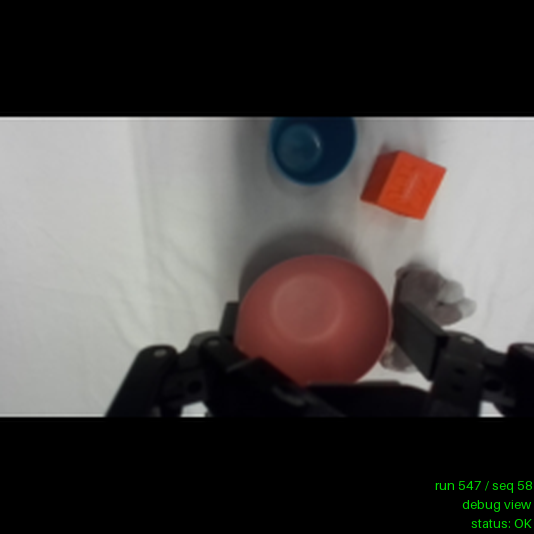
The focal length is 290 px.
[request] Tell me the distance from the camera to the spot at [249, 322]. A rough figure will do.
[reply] ~35 cm
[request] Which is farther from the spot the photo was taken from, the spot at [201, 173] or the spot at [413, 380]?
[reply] the spot at [413, 380]
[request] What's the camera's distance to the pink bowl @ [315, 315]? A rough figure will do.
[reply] ~39 cm
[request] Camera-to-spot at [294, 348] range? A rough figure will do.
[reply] ~39 cm
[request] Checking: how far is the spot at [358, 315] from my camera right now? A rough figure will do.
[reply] ~37 cm
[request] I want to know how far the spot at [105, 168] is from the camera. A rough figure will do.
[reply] ~34 cm
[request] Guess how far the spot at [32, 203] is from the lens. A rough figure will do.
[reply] ~35 cm
